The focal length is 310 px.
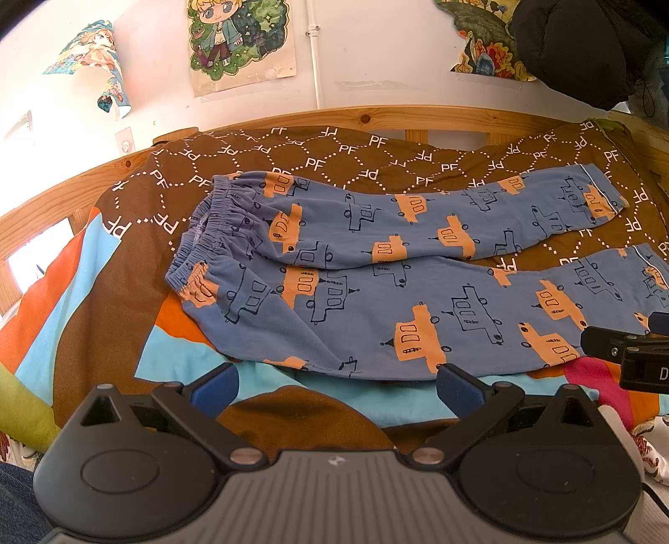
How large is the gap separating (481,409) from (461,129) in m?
0.656

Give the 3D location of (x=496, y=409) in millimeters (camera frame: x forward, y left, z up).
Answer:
(74, -45, -34)

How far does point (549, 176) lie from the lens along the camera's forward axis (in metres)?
0.413

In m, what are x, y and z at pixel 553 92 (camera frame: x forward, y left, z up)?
(0.526, -0.549, 0.505)

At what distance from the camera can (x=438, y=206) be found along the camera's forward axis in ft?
1.446

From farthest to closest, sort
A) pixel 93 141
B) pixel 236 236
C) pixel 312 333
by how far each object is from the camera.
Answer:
pixel 93 141
pixel 236 236
pixel 312 333

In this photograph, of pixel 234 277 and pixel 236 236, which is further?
pixel 236 236

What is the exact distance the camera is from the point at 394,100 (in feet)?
1.966

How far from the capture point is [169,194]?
1.177 ft

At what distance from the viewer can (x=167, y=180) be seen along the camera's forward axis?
0.364 m

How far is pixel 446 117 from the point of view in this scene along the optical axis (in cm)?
55.3

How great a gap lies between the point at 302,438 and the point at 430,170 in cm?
52.2

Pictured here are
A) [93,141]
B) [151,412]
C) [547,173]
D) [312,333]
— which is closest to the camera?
[151,412]

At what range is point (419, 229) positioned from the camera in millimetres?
416

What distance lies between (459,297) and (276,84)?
0.610m

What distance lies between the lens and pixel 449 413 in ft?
0.614

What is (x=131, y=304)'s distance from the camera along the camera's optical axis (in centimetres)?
24.1

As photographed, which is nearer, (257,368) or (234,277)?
(257,368)

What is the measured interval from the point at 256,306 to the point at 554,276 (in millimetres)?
360

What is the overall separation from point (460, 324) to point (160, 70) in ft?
2.820

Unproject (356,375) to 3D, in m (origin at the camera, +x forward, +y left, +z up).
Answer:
(0.232, -0.014, -0.066)

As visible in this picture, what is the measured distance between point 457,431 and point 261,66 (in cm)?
76.3

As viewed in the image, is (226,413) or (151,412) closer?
(151,412)
